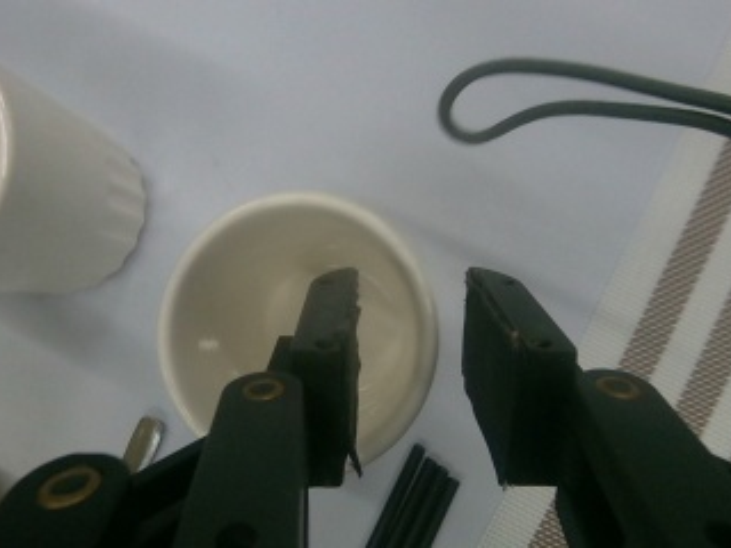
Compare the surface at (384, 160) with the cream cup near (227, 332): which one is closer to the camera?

The cream cup near (227, 332) is closer to the camera.

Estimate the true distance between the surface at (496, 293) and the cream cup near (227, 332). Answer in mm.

roughly 91 mm

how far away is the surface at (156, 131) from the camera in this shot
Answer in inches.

Approximately 7.4 in.

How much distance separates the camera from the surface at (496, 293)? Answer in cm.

Roughly 9.2 cm from the viewpoint.

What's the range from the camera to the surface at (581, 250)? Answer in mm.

It's 171 mm away.

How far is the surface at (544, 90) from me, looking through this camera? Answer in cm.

The depth is 17.6 cm.

